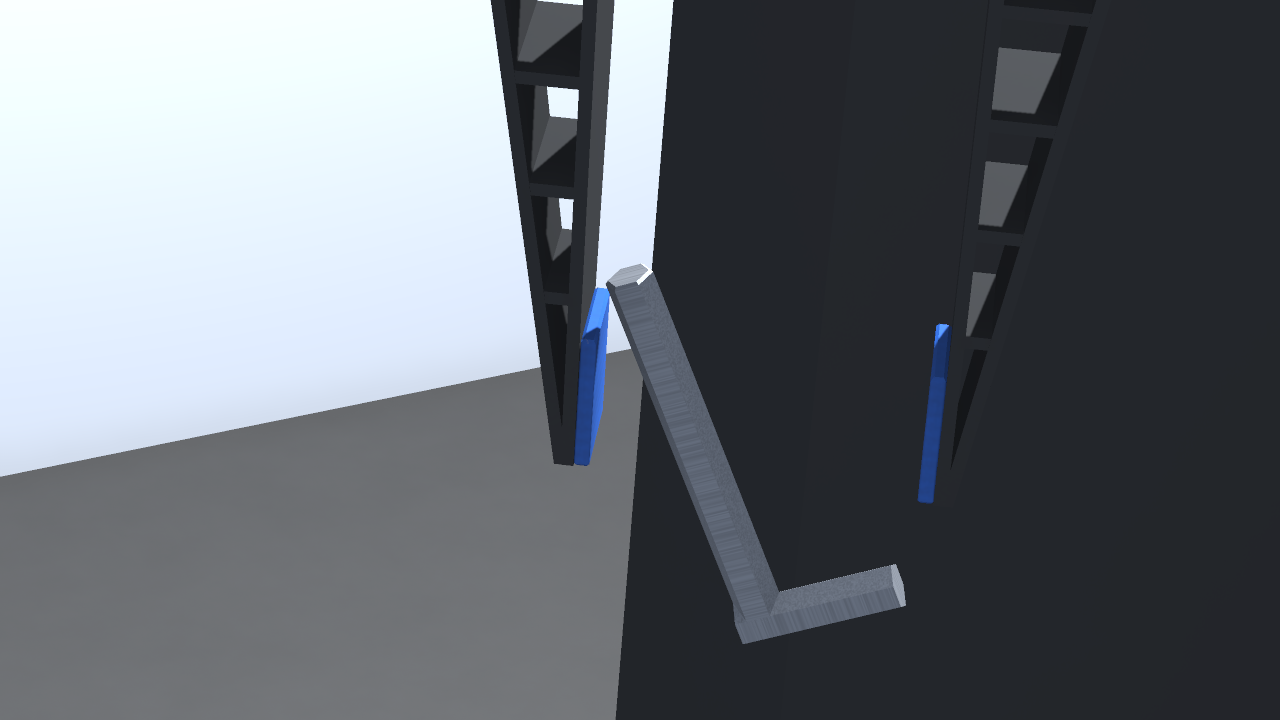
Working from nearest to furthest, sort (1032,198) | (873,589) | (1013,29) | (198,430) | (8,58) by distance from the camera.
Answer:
1. (1032,198)
2. (873,589)
3. (1013,29)
4. (8,58)
5. (198,430)

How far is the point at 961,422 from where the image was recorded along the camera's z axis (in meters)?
0.590

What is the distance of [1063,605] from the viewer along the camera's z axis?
1.130 meters

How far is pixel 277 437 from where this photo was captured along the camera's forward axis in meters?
2.913

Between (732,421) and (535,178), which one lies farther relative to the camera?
(732,421)

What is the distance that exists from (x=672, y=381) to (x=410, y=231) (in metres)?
2.334

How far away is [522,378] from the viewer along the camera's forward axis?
3.018 m

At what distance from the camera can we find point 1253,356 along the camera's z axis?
1.131m

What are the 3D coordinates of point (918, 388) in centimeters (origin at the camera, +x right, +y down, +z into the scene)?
(7.4, 0.8, 105.5)

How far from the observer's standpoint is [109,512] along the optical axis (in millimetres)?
2802

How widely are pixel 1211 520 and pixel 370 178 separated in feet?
5.815

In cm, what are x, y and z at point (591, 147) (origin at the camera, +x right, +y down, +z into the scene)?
(-0.7, -3.0, 56.8)

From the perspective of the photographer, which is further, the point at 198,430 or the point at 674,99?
the point at 198,430

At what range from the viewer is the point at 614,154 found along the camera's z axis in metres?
2.980

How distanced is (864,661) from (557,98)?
1.863 meters

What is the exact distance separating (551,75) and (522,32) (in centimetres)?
1.1

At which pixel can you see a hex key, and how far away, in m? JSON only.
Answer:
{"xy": [720, 486], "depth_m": 0.601}

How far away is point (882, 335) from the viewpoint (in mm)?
1039
